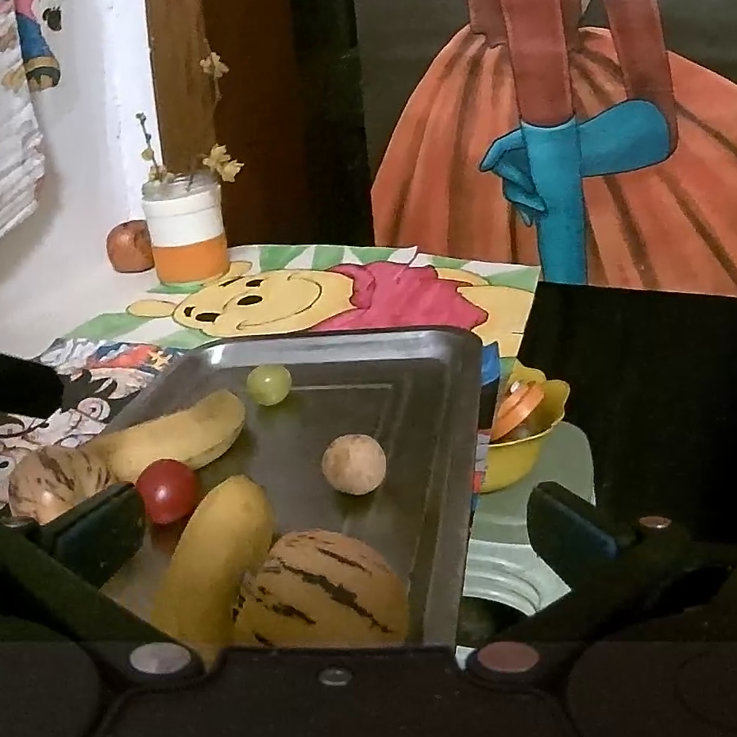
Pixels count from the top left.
### Which is more close to camera, the striped melon or the yellow bowl?
The striped melon.

### What's the actual width across the small brown round fruit at (x=353, y=464)? I need it in mm.
About 28 millimetres.

### camera to the small brown round fruit at (x=353, y=464) distance pls
I need it in mm.
About 251 millimetres.

